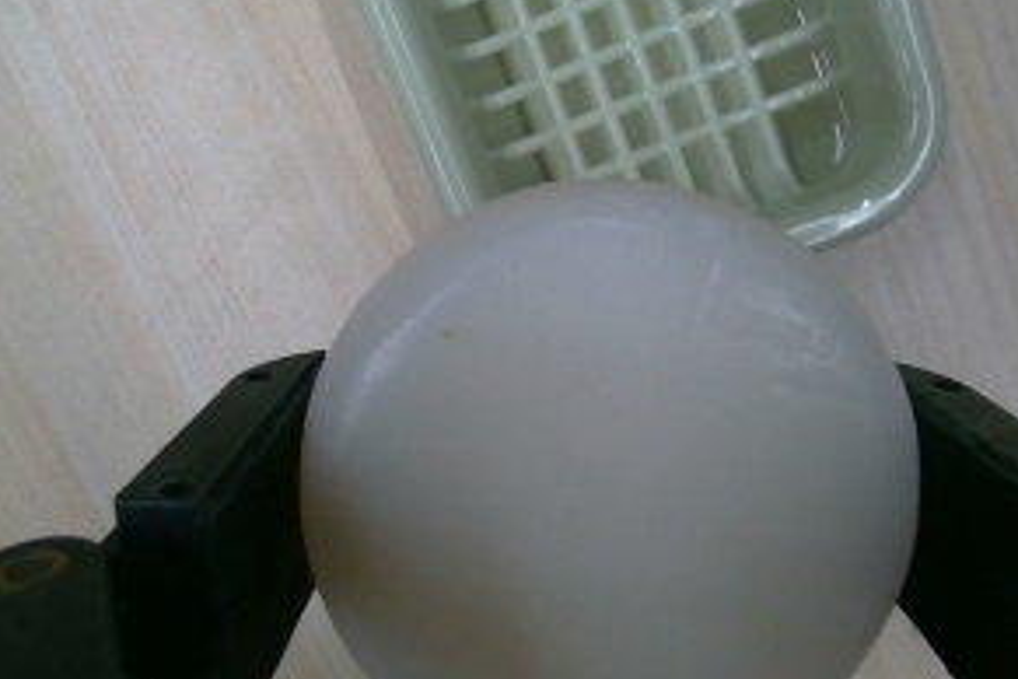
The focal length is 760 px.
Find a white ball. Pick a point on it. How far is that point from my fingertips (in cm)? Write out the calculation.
Where the fingertips would meet: pixel (573, 386), depth ≈ 11.2 cm
White ball: pixel (610, 439), depth ≈ 7.1 cm
Forward = object depth − fingertip depth = 7.1 − 11.2 = -4.1 cm
Right of the fingertips ≈ 0.0 cm
Down from the fingertips ≈ 0.2 cm
Straight-line distance = √(forward² + right² + down²) = √((-4.1)² + 0.0² + 0.2²) = 4.1 cm
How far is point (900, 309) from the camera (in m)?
0.16
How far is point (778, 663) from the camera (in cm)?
7.6
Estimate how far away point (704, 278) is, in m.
0.07
